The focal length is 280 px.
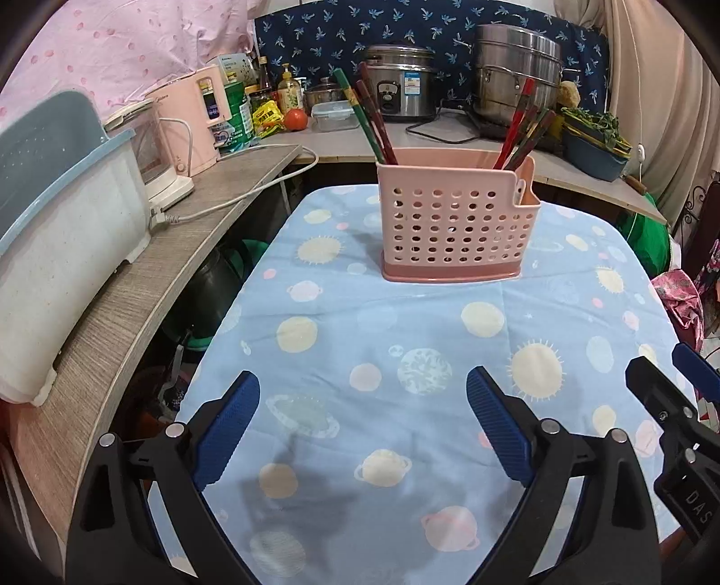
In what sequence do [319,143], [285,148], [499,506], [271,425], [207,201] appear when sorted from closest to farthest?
[499,506]
[271,425]
[207,201]
[285,148]
[319,143]

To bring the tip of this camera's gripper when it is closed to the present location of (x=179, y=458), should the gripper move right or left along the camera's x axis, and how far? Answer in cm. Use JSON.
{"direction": "left", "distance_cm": 5.0}

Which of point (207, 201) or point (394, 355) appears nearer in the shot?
point (394, 355)

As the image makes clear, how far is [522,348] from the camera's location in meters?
0.251

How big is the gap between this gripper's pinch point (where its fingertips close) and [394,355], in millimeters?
142

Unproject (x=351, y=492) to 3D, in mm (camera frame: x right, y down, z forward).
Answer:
(-7, 162, 180)

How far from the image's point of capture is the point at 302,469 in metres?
0.195

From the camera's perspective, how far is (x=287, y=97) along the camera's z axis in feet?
2.545

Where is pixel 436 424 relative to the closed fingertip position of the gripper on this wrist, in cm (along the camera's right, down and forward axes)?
(6.6, 8.0, 8.4)

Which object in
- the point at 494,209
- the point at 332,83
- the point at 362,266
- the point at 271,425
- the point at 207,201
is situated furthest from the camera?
the point at 332,83

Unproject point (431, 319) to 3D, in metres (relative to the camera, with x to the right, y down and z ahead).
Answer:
(0.076, 0.030, 0.290)

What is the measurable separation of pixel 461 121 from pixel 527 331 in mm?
828

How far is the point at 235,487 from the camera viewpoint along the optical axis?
18.0 cm

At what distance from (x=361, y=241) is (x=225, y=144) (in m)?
0.552

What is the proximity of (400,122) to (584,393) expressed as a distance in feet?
2.736

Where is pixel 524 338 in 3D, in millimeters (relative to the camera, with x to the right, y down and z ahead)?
(176, 50, 259)

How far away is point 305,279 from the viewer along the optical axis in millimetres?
348

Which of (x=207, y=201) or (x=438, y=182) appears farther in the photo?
(x=207, y=201)

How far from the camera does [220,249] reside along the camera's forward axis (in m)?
0.533

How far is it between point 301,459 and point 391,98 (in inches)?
33.75

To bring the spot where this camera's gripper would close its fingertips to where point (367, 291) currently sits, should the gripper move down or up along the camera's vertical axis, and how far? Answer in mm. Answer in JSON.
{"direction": "up", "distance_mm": 35}

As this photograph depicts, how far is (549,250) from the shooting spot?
0.351 m

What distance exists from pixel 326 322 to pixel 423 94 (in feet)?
2.506

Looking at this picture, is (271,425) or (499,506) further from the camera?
(271,425)

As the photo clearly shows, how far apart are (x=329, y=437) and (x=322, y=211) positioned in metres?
0.366

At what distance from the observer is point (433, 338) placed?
27.4 cm

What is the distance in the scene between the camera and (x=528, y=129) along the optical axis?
20.1cm
